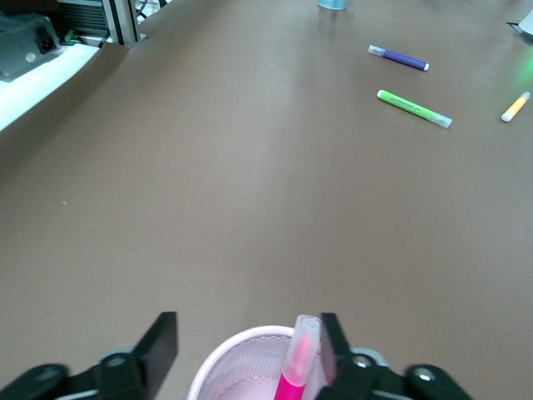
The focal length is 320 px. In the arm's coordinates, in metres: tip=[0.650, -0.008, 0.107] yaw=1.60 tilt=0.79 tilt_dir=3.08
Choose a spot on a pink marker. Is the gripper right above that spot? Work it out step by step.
Pink marker: pixel (304, 343)
Where the gripper would land: (246, 348)
Gap right in the picture ≈ 0.031 m
Gap up in the picture ≈ -0.003 m
Picture right, in the arm's axes = (cos(yaw), sin(yaw)) = (cos(1.60), sin(1.60)) = (-0.029, 1.000)
Picture up, in the arm's axes = (-sin(yaw), cos(yaw)) = (-1.000, -0.029)
Move = gap right × picture right + gap up × picture up = 0.031 × (-0.029, 1.000) + (-0.003) × (-1.000, -0.029) = (0.002, 0.031) m
New position = tip + move = (0.650, -0.008) + (0.002, 0.031) = (0.652, 0.023) m
Distance to move = √(0.002² + 0.031²) = 0.031 m
Lined up (within 0.02 m)? 0.031 ≥ 0.02, so no
